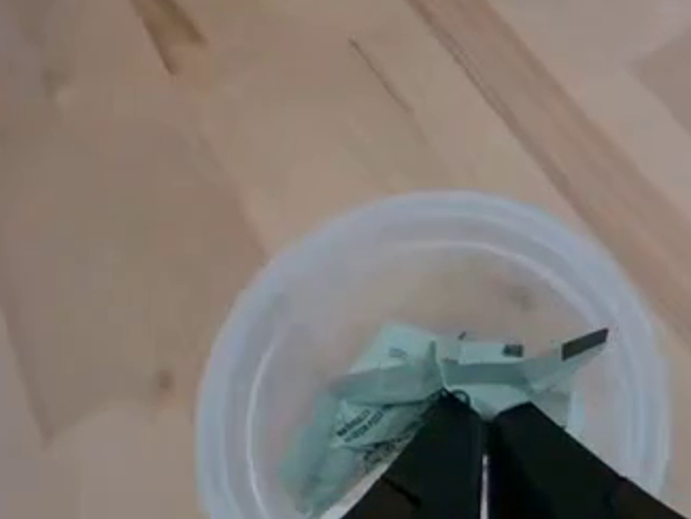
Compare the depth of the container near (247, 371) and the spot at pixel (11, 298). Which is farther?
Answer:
The spot at pixel (11, 298).
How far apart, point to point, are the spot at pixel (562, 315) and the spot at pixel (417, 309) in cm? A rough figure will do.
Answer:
4 cm.
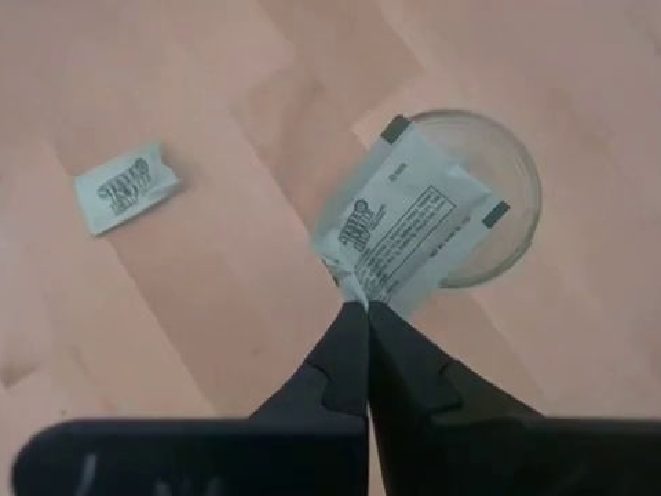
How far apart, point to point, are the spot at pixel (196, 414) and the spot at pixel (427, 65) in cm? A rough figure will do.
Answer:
22 cm.
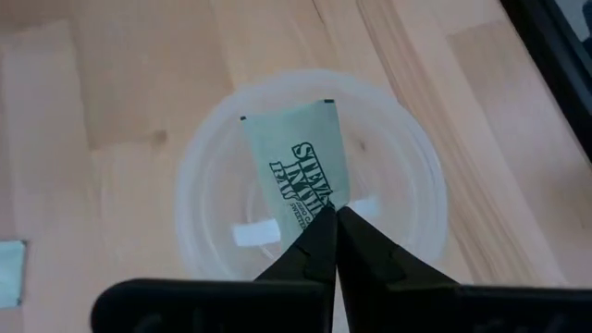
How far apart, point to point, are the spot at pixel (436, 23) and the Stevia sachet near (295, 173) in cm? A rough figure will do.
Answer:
15 cm.
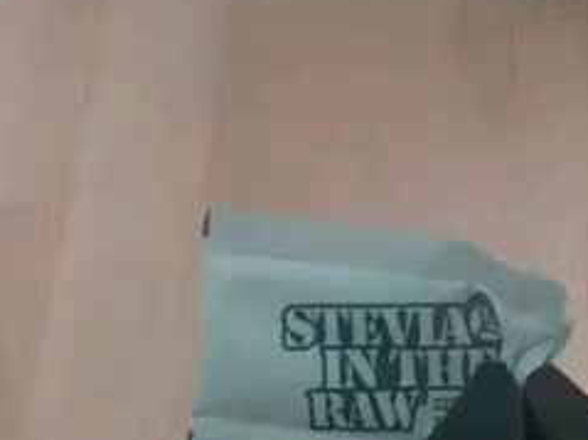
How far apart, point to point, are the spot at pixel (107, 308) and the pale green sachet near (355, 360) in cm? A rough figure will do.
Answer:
20 cm.
